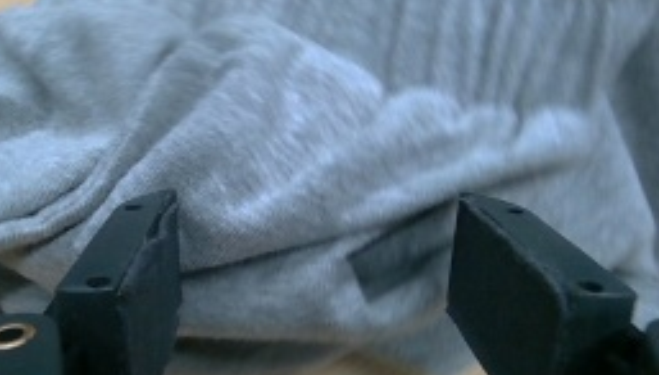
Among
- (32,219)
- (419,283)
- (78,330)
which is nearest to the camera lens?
(78,330)

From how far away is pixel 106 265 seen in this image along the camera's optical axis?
2.78 inches

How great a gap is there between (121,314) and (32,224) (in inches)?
1.55

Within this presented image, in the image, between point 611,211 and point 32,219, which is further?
point 611,211

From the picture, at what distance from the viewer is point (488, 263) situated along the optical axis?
9.1cm

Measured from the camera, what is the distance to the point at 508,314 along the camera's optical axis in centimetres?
8.4

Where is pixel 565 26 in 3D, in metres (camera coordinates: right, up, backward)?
(0.060, 0.041, -0.153)

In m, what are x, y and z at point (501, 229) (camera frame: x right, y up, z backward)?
(0.026, -0.007, -0.089)

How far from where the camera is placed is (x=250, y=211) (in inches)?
3.71

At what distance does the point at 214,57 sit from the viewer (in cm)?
10.0

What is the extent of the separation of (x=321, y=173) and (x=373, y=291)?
27mm

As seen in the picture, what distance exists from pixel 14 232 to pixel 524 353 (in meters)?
0.09

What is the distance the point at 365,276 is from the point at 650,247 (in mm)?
108

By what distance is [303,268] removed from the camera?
3.91 inches

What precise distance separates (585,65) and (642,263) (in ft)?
0.20

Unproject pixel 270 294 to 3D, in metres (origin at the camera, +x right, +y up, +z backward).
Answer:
(-0.011, -0.019, -0.098)

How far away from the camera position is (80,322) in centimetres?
6.5

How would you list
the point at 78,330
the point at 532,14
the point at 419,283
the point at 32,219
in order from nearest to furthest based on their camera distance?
the point at 78,330, the point at 32,219, the point at 419,283, the point at 532,14

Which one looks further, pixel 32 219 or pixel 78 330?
pixel 32 219

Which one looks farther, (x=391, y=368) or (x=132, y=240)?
(x=391, y=368)

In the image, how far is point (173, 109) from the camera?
0.10m

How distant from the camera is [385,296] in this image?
0.11 metres

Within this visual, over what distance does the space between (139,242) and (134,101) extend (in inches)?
1.55
